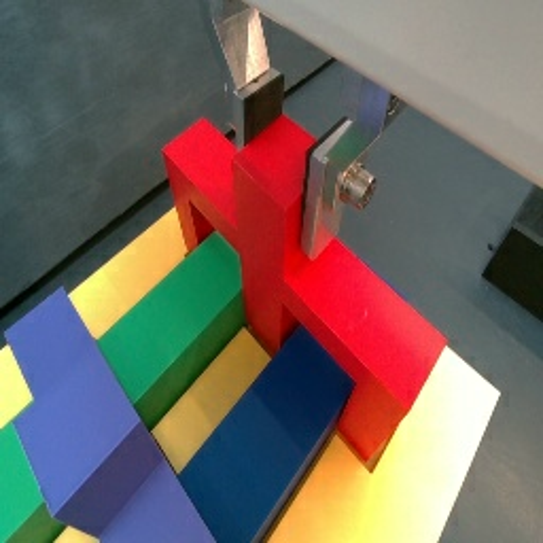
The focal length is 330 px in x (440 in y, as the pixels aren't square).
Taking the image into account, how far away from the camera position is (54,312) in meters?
0.165

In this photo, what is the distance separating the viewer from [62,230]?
294mm

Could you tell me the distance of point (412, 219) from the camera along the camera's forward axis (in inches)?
12.94

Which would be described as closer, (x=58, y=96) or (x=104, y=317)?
(x=104, y=317)

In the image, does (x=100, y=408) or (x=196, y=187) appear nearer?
(x=100, y=408)

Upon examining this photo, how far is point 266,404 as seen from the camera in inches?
6.27

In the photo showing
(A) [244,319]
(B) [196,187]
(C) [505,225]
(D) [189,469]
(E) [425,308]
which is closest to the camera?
(D) [189,469]

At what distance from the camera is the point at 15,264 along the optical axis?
0.277 meters

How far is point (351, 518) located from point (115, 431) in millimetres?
117

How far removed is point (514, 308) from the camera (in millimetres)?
280

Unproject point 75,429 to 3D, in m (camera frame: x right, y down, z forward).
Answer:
(-0.061, 0.038, 0.107)

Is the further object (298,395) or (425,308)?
(425,308)

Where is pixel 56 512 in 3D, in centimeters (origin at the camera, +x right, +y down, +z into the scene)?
(-6.1, 5.2, 9.6)

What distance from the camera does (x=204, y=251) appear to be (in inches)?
7.98

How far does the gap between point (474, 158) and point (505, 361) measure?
19.6 centimetres

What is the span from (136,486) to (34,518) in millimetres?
54

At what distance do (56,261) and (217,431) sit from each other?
224mm

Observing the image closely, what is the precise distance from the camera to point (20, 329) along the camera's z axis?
16.1 cm

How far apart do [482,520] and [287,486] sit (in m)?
0.150

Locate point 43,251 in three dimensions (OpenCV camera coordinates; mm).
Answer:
(-193, -15, 287)

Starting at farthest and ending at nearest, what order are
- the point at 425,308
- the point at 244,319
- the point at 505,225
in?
the point at 505,225 > the point at 425,308 > the point at 244,319

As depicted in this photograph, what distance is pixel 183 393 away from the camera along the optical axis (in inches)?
7.69

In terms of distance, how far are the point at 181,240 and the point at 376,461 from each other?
0.167 m
